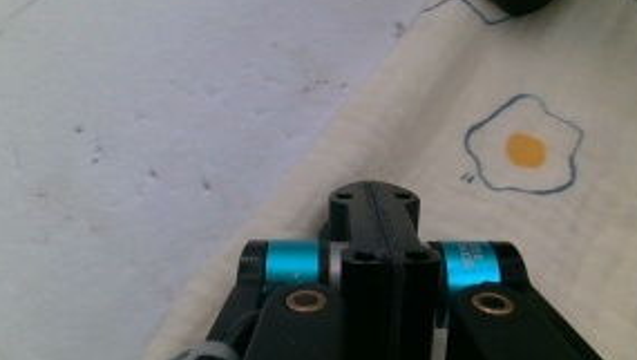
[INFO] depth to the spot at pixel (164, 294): 0.11 meters.
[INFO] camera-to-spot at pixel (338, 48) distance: 0.14 meters.
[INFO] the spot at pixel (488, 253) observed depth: 0.08 meters.
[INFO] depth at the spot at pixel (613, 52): 0.14 meters.
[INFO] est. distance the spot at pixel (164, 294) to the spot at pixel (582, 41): 0.14 meters.
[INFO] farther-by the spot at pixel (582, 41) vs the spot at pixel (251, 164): 0.02 meters.
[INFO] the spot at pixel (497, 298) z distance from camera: 0.07 meters.
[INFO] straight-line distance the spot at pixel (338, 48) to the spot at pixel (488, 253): 0.08 meters.
